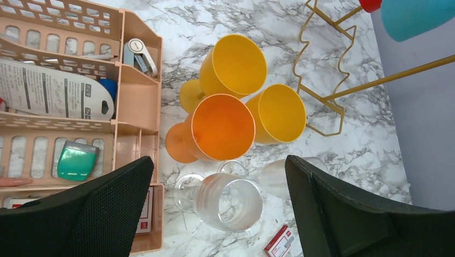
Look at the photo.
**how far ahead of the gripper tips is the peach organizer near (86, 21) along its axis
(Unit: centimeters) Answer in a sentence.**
The remaining forward travel before the fingers are even with the peach organizer near (86, 21) is 27 cm.

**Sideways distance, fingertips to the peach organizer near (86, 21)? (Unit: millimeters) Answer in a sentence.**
To be in line with the peach organizer near (86, 21), the fingertips should slide 206 mm left.

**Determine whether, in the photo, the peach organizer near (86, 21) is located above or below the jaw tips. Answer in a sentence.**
In the photo, the peach organizer near (86, 21) is above the jaw tips.

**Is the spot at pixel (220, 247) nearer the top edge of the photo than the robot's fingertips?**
No.

